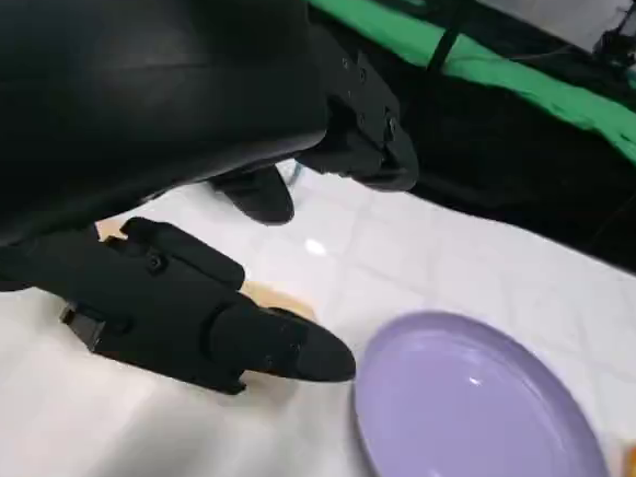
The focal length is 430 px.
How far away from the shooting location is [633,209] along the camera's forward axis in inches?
29.49

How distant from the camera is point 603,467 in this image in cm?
28.5

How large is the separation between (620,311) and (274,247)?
398 mm

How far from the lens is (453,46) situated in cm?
75.4

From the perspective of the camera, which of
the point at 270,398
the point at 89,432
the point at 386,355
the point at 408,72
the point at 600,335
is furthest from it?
the point at 408,72

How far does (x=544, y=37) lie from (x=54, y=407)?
123.2 centimetres

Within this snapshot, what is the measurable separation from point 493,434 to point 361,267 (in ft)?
0.574

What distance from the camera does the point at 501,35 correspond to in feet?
2.994

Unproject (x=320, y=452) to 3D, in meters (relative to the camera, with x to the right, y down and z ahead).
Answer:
(0.001, 0.130, 0.257)

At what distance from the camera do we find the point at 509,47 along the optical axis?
0.868m

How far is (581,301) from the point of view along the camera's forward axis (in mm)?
464

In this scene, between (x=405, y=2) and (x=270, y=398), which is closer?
(x=270, y=398)

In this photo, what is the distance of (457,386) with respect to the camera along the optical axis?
0.321 m

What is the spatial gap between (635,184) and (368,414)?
727 mm

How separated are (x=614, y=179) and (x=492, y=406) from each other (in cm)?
62.6

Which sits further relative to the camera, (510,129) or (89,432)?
(510,129)

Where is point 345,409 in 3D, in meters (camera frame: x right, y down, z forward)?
(0.018, 0.114, 0.283)

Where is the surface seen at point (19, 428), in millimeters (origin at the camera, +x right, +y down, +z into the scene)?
(-153, 98, 223)

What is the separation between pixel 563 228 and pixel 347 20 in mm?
544

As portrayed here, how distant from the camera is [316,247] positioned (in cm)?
40.3

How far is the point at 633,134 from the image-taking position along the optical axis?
783 millimetres

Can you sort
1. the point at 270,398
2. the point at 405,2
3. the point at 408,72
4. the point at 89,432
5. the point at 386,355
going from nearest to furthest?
the point at 89,432 < the point at 270,398 < the point at 386,355 < the point at 408,72 < the point at 405,2

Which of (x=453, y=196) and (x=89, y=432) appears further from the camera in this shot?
(x=453, y=196)
